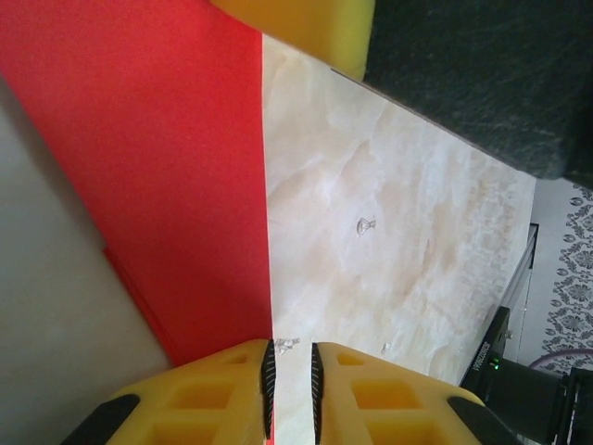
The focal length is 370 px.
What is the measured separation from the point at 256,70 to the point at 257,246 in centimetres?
4.1

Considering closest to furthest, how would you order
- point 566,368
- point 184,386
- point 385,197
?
point 184,386 < point 385,197 < point 566,368

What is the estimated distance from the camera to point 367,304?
15.0 centimetres

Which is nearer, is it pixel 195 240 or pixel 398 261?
pixel 195 240

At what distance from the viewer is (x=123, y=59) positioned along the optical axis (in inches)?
2.38

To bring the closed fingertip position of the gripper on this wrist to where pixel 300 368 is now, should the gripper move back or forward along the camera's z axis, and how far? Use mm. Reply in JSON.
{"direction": "forward", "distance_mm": 26}

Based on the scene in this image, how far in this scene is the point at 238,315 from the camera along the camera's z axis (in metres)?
0.091

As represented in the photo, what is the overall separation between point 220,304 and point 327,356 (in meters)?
0.027

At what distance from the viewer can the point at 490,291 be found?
354 mm

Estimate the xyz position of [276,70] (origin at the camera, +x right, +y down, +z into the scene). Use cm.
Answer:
(-0.3, -3.8, 8.9)

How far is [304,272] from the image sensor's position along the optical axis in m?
0.112

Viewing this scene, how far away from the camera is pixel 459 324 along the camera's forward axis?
0.278 m

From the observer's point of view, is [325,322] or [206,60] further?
[325,322]

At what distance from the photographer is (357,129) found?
0.397 ft

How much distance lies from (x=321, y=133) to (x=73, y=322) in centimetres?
7.8

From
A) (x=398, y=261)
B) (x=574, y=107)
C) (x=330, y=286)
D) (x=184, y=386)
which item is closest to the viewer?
(x=574, y=107)

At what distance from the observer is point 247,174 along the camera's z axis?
0.282 ft

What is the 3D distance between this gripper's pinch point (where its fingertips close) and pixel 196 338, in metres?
0.026

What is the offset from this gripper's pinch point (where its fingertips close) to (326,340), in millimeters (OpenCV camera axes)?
(12, 7, 36)

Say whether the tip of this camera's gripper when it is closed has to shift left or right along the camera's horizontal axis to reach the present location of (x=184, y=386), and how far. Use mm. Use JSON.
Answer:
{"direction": "left", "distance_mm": 21}

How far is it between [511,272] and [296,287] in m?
0.427

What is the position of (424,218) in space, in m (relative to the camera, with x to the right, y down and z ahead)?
(0.068, -0.004, 0.183)

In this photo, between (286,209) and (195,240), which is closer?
(195,240)

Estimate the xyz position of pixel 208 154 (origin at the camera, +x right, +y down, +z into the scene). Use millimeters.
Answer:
(-17, -15, 77)

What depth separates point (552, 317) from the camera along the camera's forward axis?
1.974 ft

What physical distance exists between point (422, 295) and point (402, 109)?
0.346 ft

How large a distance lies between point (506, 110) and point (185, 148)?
2.18 inches
